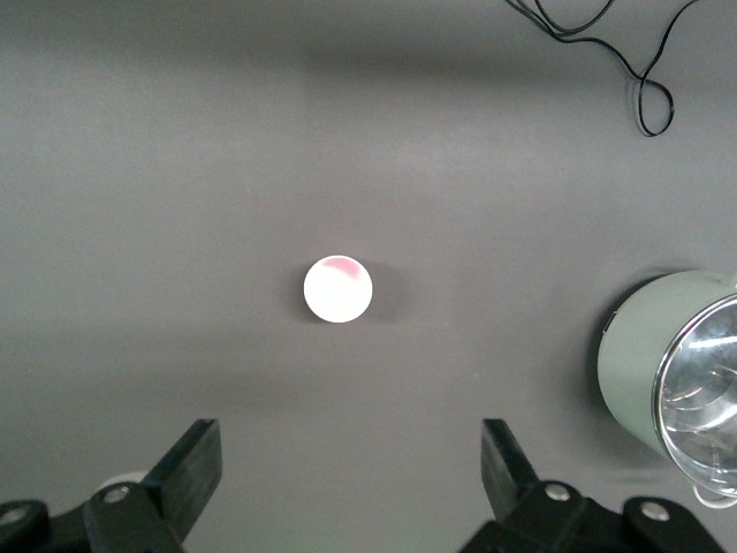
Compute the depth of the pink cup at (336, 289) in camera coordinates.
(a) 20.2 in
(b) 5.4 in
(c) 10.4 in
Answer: a
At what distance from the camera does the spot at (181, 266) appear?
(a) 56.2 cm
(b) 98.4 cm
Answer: a
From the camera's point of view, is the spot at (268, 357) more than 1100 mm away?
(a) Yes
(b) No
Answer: b
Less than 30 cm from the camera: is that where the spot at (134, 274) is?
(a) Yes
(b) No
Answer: b
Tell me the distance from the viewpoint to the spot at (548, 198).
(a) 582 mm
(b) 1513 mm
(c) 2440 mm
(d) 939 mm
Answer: a
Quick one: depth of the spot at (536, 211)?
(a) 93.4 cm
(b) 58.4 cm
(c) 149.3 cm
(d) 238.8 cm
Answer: b
